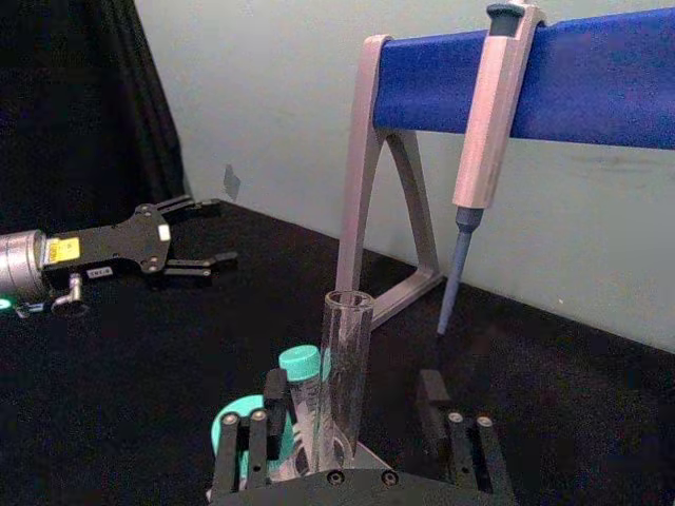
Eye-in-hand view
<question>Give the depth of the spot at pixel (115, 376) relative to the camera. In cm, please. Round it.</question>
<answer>40 cm.</answer>
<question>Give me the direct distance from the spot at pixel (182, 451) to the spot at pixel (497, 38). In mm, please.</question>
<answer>354 mm.</answer>
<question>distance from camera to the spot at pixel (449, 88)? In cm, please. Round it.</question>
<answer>30 cm.</answer>
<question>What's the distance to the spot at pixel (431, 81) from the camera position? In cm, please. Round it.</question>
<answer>31 cm.</answer>
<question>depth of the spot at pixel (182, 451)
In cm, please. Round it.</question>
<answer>31 cm.</answer>
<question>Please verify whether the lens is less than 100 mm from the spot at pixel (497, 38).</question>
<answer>No.</answer>
